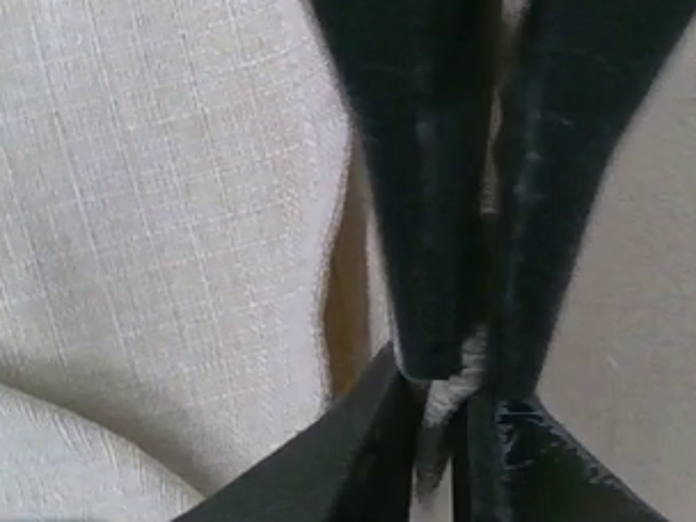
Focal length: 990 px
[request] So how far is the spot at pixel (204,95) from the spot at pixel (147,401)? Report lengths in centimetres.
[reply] 6 centimetres
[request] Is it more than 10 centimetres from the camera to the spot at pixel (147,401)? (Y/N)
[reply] Y
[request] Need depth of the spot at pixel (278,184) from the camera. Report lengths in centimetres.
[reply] 19 centimetres
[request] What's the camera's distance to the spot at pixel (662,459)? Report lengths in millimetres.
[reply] 178 millimetres
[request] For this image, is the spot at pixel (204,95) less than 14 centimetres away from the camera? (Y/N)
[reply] N
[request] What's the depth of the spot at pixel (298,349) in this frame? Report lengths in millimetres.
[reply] 191 millimetres
